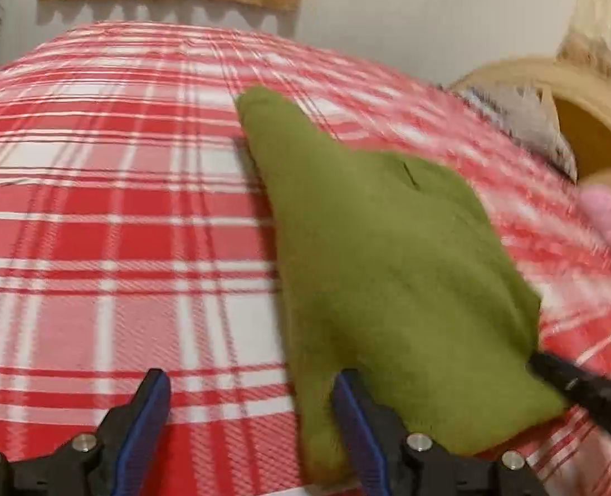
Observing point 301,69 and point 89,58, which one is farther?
point 301,69

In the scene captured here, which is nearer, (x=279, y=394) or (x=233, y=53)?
(x=279, y=394)

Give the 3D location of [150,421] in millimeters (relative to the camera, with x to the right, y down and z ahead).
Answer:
(-44, 51, 83)

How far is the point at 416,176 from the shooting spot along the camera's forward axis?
27.7 centimetres

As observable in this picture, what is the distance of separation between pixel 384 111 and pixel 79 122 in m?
0.503

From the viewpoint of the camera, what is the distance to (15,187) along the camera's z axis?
0.577ft

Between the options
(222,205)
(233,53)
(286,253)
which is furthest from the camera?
(233,53)

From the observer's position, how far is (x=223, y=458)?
112mm

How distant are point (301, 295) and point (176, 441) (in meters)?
0.082

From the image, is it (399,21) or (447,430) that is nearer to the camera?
(447,430)

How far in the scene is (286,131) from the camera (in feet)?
0.747

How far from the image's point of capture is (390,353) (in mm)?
126

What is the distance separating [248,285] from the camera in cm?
18.4

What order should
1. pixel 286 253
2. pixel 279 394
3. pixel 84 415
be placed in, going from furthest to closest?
pixel 286 253, pixel 279 394, pixel 84 415

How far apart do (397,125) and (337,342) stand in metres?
0.502

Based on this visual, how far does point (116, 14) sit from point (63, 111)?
185.9cm

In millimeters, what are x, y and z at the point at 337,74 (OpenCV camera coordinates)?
(92, -420, 754)

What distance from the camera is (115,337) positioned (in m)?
0.135

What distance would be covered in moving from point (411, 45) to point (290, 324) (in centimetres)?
251.8

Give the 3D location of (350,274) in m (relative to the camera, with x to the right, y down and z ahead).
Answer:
(0.020, 0.011, 0.146)

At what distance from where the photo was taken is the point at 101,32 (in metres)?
0.694

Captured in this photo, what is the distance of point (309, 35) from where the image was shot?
187.2 centimetres

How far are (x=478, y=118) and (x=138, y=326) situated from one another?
132.9cm
